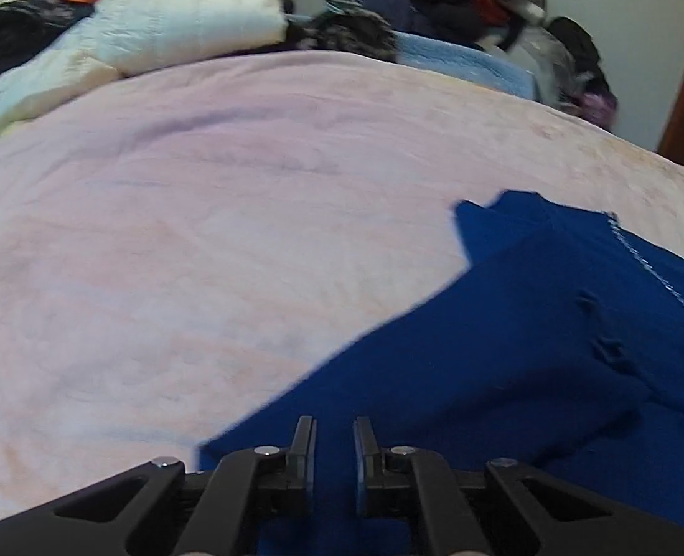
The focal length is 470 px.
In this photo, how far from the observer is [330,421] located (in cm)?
17.8

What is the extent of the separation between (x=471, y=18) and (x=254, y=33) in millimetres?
1205

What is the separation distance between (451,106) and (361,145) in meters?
0.203

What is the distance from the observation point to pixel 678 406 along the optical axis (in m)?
0.210

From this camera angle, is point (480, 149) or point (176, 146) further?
point (480, 149)

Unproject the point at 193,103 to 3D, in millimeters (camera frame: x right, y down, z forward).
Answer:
(-153, -184, 445)

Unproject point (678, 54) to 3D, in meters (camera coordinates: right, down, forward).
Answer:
(1.648, -1.139, 1.648)

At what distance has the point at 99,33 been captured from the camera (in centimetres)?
53.2

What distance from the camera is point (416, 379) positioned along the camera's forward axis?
202mm

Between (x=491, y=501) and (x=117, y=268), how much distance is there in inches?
9.14

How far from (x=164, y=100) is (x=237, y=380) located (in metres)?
0.376

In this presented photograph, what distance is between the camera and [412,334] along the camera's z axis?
0.742 feet

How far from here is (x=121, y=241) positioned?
26.3cm

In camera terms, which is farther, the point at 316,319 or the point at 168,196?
the point at 168,196

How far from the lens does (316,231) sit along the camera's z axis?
0.296 meters

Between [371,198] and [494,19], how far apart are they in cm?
167.5

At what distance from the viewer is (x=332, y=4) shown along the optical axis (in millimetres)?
1504

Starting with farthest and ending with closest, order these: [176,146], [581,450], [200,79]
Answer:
1. [200,79]
2. [176,146]
3. [581,450]

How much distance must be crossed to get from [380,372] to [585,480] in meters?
0.108

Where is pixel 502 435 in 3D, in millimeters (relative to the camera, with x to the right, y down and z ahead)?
(69, 66, 183)

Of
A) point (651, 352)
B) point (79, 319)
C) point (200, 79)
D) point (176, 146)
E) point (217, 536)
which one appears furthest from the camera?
point (200, 79)

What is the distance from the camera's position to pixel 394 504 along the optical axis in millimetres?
89

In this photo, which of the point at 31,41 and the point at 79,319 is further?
the point at 31,41
